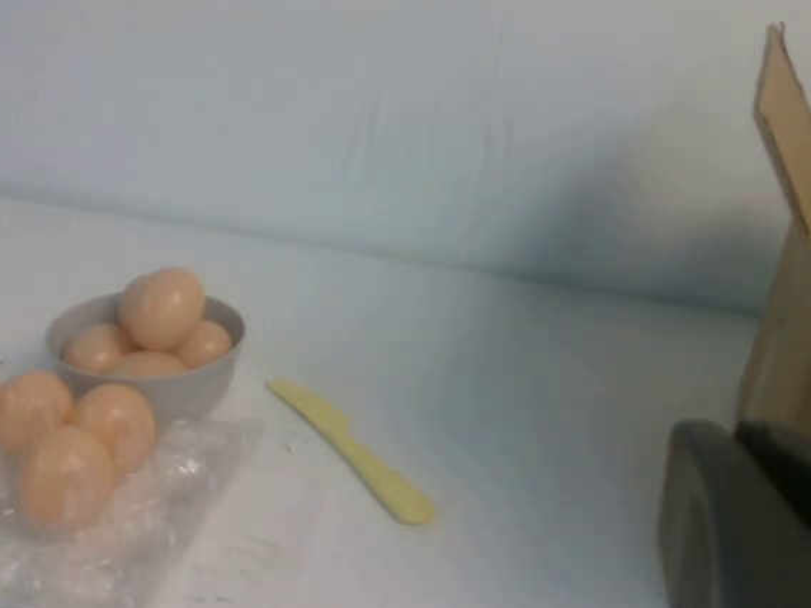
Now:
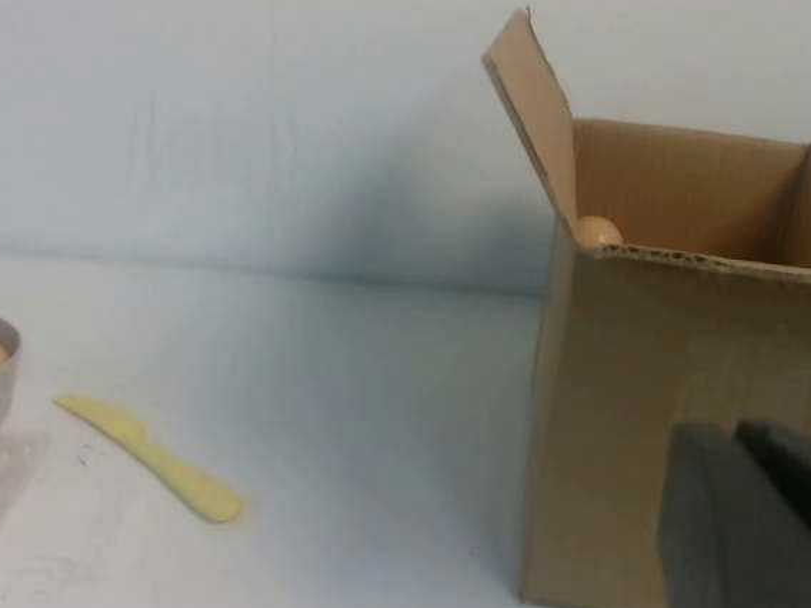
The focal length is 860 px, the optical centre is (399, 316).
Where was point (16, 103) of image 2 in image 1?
[249, 95]
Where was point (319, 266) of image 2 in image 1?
[518, 266]
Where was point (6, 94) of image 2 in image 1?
[241, 87]
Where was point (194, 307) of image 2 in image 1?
[396, 301]
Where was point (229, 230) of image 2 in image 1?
[433, 225]
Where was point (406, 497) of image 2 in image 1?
[594, 526]
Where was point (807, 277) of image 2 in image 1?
out of view
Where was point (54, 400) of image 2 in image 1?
[266, 384]
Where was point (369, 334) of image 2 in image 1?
[565, 344]
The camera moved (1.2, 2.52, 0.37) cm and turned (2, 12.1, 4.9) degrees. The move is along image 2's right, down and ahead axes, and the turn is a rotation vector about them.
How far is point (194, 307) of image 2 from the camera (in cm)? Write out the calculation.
Match in image 1: (396, 301)
Lens distortion: small
With the camera's turn undone = (396, 301) rotated by (-2, -12.1, -4.9) degrees = (212, 339)
Disparity in y = 339 - 307 = 32 px
Pixels from centre = 339 - 316 = 23 px
Depth = (focal length × move down - pixels from centre × move ahead) / disparity = (860 × 2.52 - 23 × 0.37) / 32 = (2167.2 - 8.51) / 32 = 2158.69 / 32 = 67.5 cm
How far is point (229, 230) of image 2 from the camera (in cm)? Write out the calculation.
Match in image 1: (433, 225)
Lens distortion: small
With the camera's turn undone = (433, 225) rotated by (-2, -12.1, -4.9) degrees = (244, 259)
Disparity in y = 259 - 230 = 29 px
Pixels from centre = 259 - 316 = -57 px
Depth = (focal length × move down - pixels from centre × move ahead) / disparity = (860 × 2.52 - (-57) × 0.37) / 29 = (2167.2 - (-21.09)) / 29 = 2188.29 / 29 = 75.5 cm
